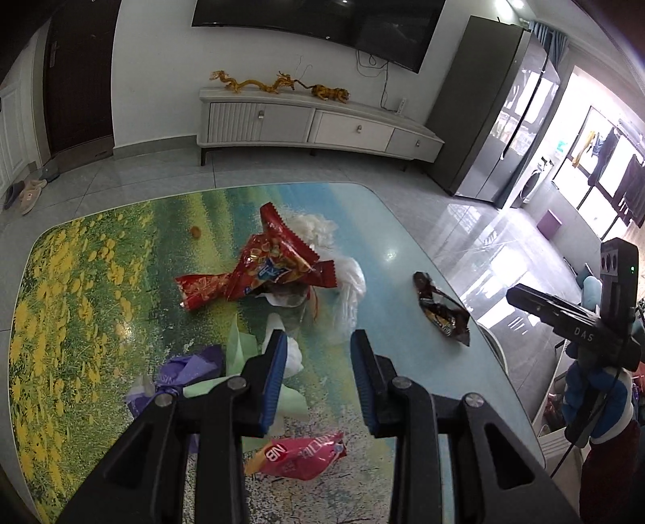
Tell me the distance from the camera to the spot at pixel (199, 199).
30.0 centimetres
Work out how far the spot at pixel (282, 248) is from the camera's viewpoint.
17.8 centimetres
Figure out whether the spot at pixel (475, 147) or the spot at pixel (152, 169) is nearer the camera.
the spot at pixel (152, 169)
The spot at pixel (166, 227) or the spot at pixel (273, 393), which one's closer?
the spot at pixel (273, 393)
